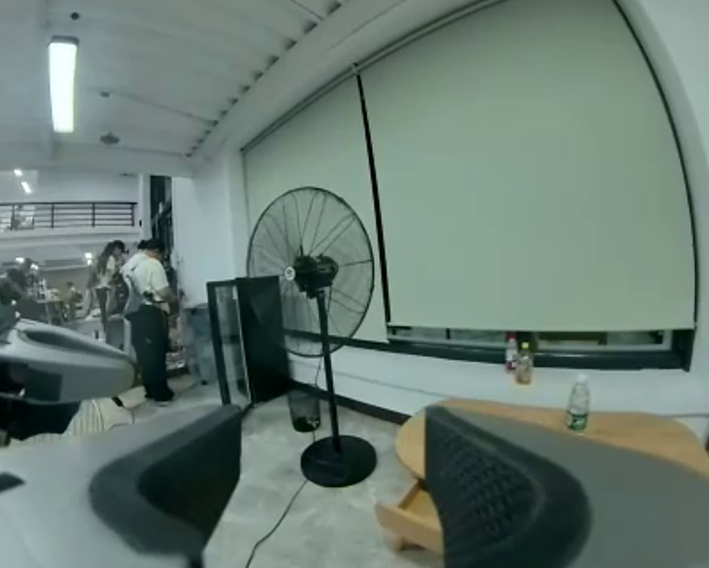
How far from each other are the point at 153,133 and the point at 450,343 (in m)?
3.827

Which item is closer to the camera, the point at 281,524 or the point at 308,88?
the point at 281,524

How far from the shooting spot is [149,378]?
1.909m

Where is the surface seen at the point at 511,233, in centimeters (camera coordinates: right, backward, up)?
(82.6, -133.6, 25.8)

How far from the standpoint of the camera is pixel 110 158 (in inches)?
96.57

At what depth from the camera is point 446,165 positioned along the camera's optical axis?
59.04 inches

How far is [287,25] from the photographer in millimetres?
1549

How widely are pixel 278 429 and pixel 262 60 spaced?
2980 mm

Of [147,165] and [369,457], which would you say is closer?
[369,457]

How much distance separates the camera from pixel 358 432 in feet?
5.338

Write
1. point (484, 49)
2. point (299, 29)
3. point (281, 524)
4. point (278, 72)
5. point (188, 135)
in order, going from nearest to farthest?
point (281, 524) → point (484, 49) → point (299, 29) → point (278, 72) → point (188, 135)

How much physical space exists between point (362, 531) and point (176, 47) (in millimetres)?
3236

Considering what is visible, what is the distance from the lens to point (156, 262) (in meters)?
2.014

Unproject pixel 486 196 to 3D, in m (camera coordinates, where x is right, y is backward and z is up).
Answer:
(0.723, -1.389, 0.472)

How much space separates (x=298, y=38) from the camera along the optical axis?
5.603 feet

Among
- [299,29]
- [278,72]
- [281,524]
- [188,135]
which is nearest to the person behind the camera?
[281,524]

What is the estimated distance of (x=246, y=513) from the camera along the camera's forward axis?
0.957m

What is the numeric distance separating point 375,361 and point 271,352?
0.890 m

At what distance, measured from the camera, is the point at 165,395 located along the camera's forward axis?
6.534 feet

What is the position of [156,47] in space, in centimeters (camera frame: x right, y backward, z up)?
(-147.5, -135.2, 184.8)

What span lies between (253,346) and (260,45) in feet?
8.133

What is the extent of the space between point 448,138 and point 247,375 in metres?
2.157

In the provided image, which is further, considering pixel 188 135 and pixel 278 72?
pixel 188 135
